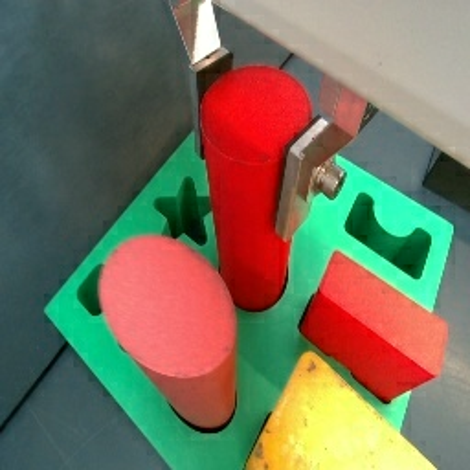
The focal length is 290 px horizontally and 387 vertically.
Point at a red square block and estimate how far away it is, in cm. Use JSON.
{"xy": [390, 346], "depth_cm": 14.5}
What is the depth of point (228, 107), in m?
0.126
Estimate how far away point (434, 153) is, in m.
0.327
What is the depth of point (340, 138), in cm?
10.3
